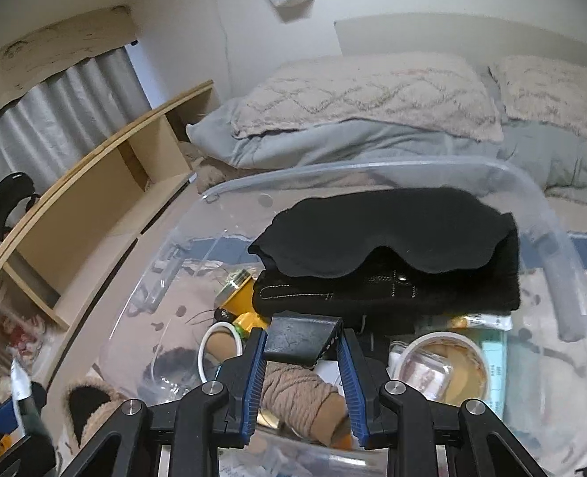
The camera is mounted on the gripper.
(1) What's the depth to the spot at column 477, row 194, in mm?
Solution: roughly 217 millimetres
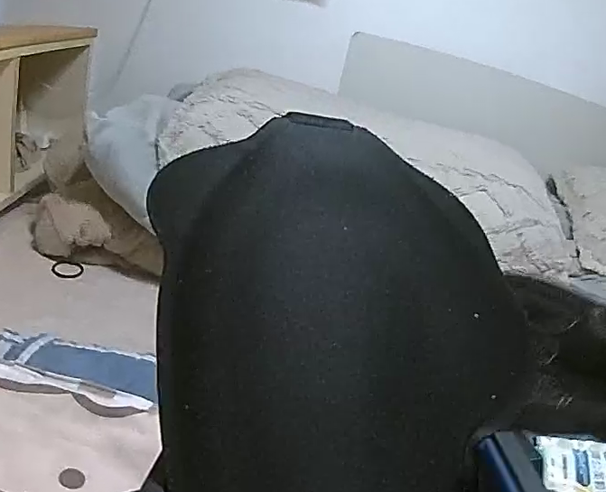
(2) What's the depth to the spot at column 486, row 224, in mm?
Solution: roughly 829 millimetres
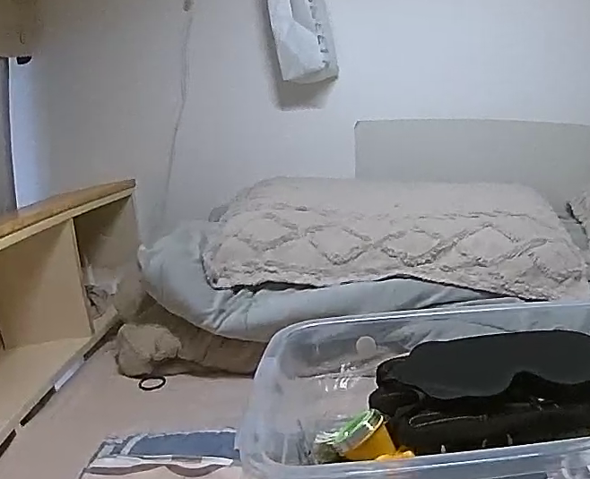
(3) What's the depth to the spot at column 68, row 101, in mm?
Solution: roughly 1358 millimetres
